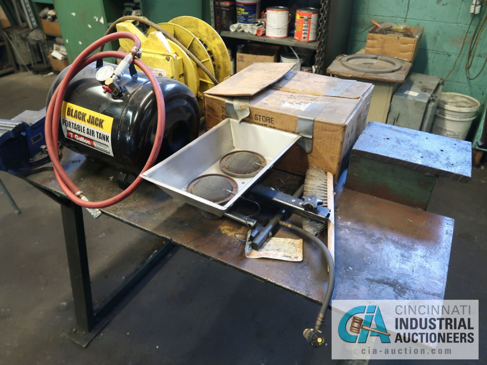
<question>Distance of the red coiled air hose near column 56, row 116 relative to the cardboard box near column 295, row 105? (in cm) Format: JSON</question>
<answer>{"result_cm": 77}</answer>
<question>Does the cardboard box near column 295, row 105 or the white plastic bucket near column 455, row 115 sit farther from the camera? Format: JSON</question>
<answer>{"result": "white plastic bucket"}</answer>
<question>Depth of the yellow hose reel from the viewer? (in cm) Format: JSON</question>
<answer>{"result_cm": 183}</answer>
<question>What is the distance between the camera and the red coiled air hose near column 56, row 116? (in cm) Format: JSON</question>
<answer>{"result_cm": 153}</answer>
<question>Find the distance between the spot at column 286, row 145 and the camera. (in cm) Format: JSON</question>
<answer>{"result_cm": 162}</answer>
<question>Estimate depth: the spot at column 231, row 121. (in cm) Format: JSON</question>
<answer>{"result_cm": 169}</answer>
